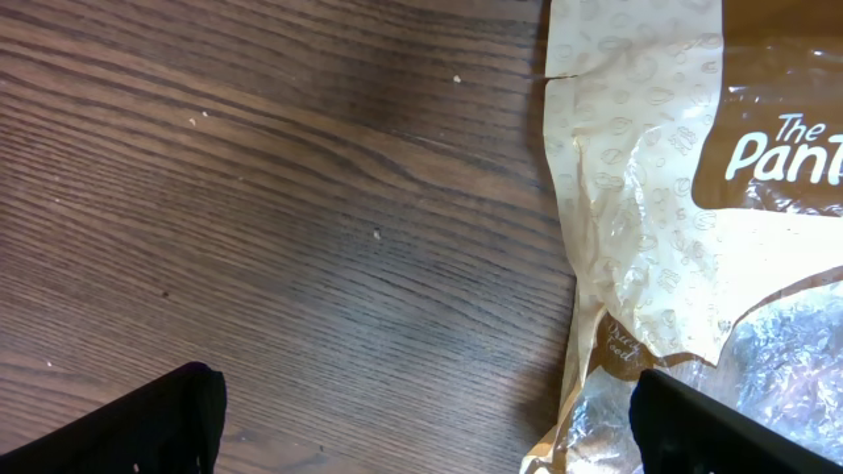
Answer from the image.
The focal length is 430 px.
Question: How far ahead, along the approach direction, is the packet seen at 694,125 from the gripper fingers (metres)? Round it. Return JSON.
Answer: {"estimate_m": 0.04}

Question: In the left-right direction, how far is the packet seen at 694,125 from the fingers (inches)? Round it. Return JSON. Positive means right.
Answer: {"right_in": 3}

